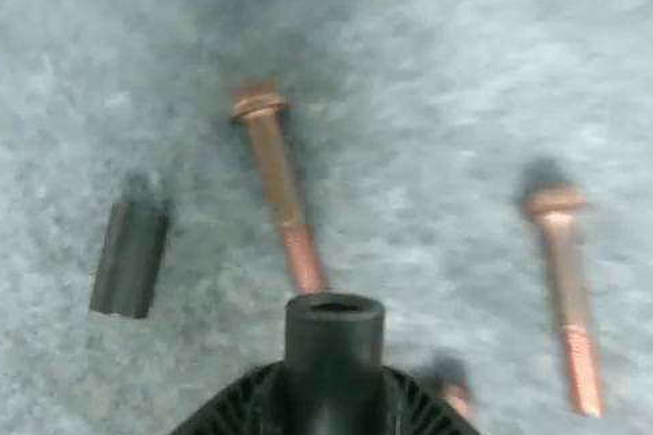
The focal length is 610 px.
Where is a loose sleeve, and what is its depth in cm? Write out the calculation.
Pixel: (130, 258)
Edge pixels: (117, 316), (149, 177)
Size in the image = sqrt((149 - 117)**2 + (316 - 177)**2) = 143 px
Physical size ~ 4.7 cm
Depth = focal length * physical size / size in the image = 610 * 4.7 / 143 = 20.0 cm
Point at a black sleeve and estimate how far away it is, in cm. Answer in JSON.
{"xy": [333, 350], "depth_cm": 11.4}
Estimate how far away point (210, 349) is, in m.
0.199
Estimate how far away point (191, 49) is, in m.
0.201
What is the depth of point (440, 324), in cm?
19.9
